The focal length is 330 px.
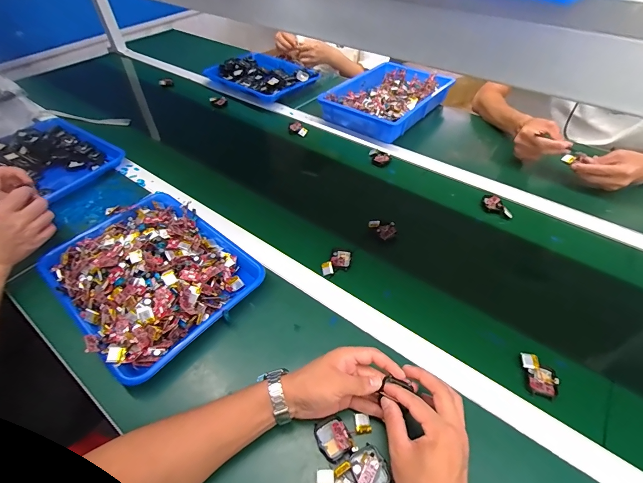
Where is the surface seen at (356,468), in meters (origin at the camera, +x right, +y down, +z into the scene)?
(0.040, 0.256, 0.376)

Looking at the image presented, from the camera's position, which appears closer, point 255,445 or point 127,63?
point 255,445

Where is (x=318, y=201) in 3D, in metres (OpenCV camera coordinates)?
(-0.011, -0.173, 1.454)

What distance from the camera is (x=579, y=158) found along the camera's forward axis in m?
0.685

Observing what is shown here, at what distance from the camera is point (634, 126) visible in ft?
2.648

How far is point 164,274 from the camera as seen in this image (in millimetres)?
513

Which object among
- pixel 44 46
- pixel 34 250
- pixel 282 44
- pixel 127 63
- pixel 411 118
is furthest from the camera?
pixel 44 46

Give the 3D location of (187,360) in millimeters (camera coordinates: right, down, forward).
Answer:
(-193, 171, 481)

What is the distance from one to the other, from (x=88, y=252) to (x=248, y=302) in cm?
27.3

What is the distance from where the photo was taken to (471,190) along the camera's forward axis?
2.294ft

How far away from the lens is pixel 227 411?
37.5cm

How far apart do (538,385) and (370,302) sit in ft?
0.840

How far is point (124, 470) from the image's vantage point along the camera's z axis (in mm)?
334

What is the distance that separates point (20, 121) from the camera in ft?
2.839

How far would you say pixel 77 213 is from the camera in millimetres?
691

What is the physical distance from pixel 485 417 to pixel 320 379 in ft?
0.742

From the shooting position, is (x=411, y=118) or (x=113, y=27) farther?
(x=113, y=27)

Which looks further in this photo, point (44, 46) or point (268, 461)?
point (44, 46)

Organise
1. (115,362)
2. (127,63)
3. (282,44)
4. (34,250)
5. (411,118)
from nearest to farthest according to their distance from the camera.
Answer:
(115,362) < (34,250) < (411,118) < (282,44) < (127,63)

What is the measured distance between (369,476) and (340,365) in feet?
0.394

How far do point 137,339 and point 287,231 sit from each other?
693 mm

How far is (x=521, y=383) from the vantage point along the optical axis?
44.8 cm

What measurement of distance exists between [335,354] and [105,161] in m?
0.689
